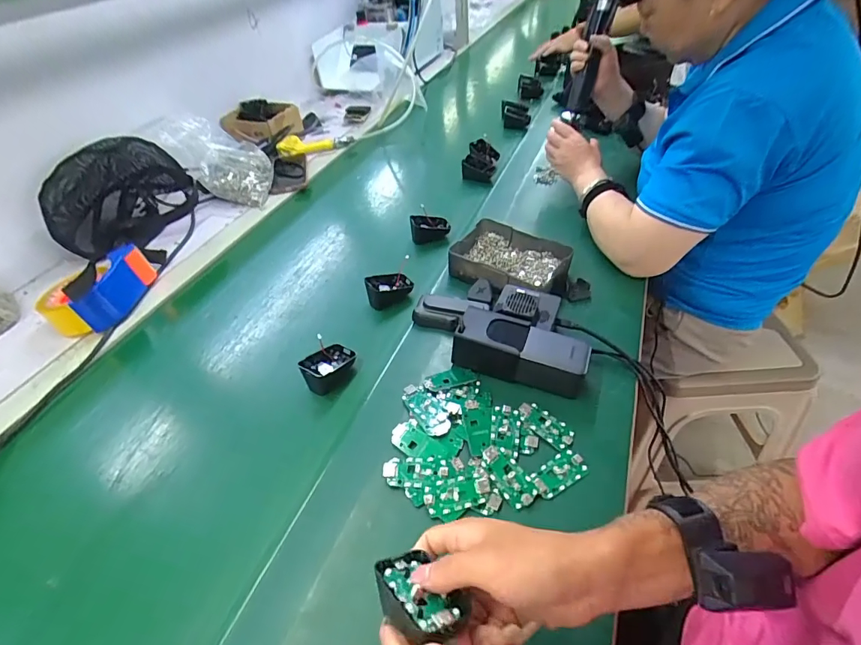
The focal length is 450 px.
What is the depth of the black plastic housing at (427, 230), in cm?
78.5
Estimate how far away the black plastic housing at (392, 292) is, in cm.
67.6
